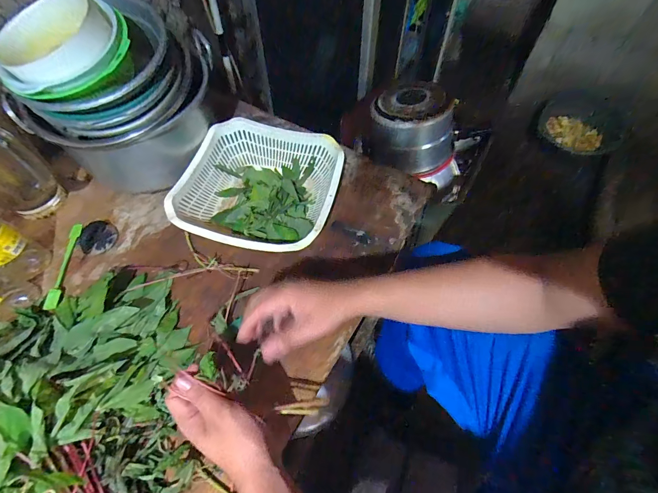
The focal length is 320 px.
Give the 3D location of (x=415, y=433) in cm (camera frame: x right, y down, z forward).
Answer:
(21.7, 47.2, 81.7)

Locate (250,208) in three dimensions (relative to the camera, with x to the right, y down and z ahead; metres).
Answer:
(-0.154, -0.075, 0.634)

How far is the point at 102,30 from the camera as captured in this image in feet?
1.545

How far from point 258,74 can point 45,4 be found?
0.992m

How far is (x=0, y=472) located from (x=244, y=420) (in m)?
0.241

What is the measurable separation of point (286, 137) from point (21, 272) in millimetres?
543

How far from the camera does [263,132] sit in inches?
26.88

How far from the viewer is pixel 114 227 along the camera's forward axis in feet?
2.087

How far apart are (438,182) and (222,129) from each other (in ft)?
2.120

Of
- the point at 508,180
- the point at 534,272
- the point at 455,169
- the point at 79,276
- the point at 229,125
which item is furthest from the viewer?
the point at 508,180

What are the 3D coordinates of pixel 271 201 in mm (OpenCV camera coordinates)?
(-109, -86, 611)

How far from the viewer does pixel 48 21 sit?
500mm

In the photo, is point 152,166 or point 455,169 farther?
point 455,169

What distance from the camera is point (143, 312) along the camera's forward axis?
52.3 centimetres

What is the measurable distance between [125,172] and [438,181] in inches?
32.37

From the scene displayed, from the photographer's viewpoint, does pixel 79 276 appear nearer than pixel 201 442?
No

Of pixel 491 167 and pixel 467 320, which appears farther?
pixel 491 167

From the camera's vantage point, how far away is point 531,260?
40.7 cm

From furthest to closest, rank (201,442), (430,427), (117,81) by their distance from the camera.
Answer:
(430,427) > (117,81) > (201,442)

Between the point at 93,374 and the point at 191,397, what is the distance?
0.157 metres

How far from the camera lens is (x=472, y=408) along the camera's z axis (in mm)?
455

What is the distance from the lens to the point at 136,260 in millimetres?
610

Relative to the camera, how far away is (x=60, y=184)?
0.674 m
